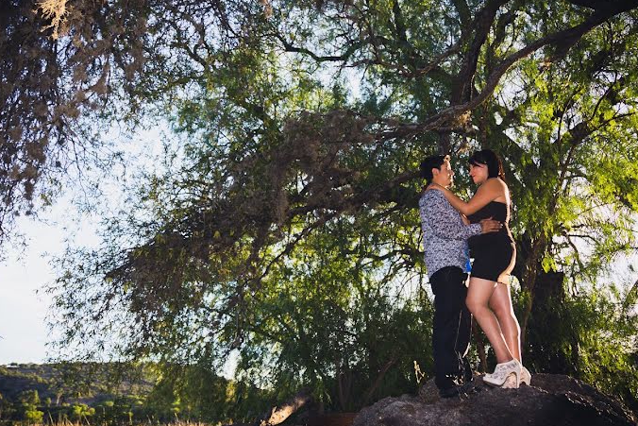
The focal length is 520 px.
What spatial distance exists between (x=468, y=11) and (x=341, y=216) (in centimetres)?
306

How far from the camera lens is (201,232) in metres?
5.58

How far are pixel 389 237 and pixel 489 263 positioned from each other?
192 inches

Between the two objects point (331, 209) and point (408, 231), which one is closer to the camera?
point (331, 209)

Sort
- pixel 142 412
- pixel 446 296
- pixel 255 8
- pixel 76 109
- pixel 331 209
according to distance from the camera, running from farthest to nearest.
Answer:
pixel 142 412 > pixel 331 209 > pixel 255 8 > pixel 446 296 > pixel 76 109

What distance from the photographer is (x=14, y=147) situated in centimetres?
374

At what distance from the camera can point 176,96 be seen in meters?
7.15

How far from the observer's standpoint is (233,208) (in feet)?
18.2

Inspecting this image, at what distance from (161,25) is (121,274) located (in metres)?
2.51

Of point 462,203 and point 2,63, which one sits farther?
point 462,203

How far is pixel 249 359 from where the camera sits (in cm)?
1003

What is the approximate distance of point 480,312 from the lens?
4.21 metres

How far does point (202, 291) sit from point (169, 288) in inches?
16.6

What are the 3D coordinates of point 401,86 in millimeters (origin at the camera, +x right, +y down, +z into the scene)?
(1388, -2145, 8853)

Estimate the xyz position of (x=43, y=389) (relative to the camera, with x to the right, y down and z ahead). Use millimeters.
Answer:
(-15676, 10052, 29134)

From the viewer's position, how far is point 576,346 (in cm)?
849

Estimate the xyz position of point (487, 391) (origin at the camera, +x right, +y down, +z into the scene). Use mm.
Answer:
(1202, 1277, 3920)

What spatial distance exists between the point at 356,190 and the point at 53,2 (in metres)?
4.11

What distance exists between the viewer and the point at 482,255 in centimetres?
437

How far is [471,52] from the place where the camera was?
21.5 feet

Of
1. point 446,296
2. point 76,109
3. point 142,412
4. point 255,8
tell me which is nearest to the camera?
point 76,109

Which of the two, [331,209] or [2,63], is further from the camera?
[331,209]

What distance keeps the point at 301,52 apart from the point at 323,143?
4.96 meters
